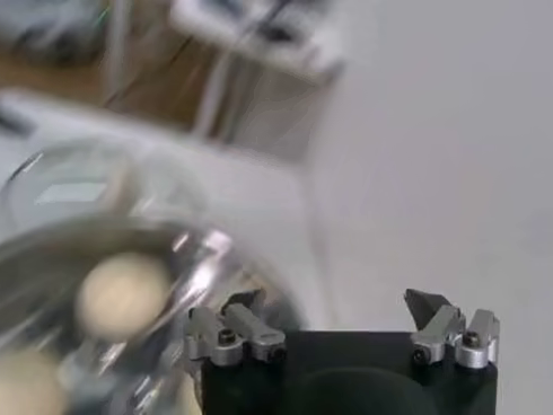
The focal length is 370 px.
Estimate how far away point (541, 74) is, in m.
0.372
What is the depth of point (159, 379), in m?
0.343
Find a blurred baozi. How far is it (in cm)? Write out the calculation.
Pixel: (123, 296)
Edges: (98, 264), (145, 326)
Apparent size = sqrt((145 - 98)^2 + (326 - 264)^2) = 78 px
Physical size: about 7.6 cm
Distance = focal length * physical size / apparent size = 370 * 7.6 / 78 = 36.1 cm
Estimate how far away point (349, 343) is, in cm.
15.1
